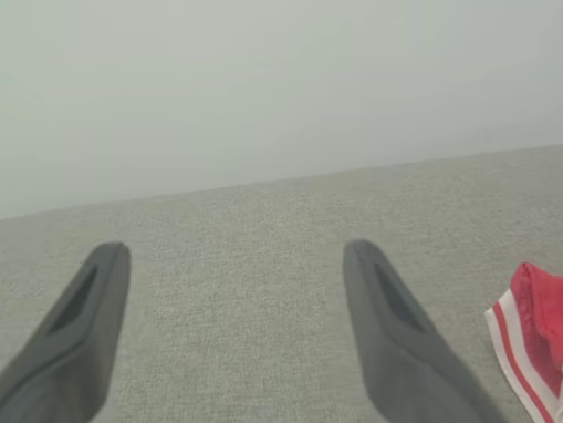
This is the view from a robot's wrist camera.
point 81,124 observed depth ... 26 inches
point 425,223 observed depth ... 15 inches
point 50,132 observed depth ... 26 inches
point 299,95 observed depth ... 26 inches
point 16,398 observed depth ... 3 inches
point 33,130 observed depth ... 26 inches
